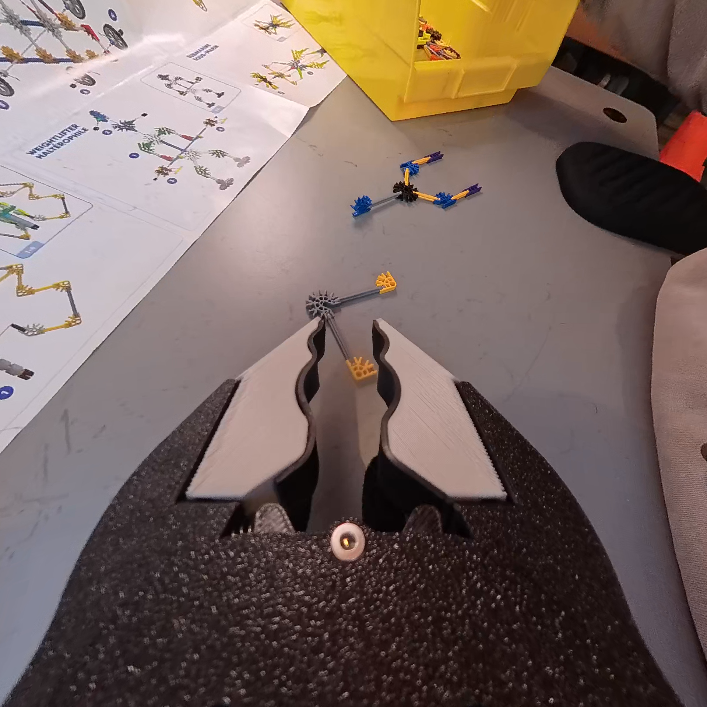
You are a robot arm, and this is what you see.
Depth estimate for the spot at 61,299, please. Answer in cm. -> Approx. 16.8 cm.
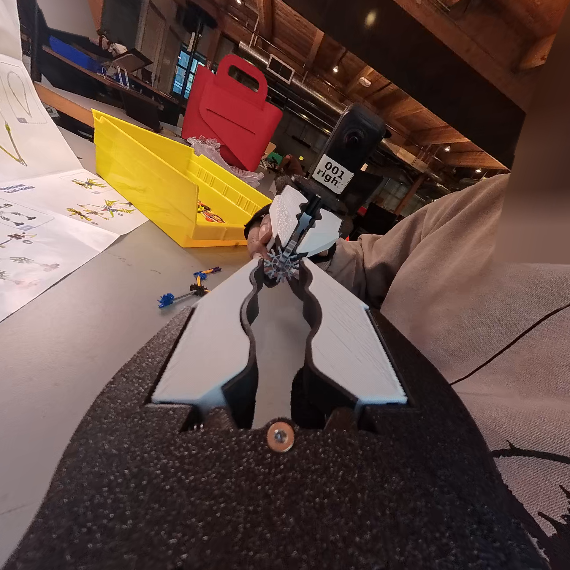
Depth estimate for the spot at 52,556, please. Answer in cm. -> Approx. 3.9 cm.
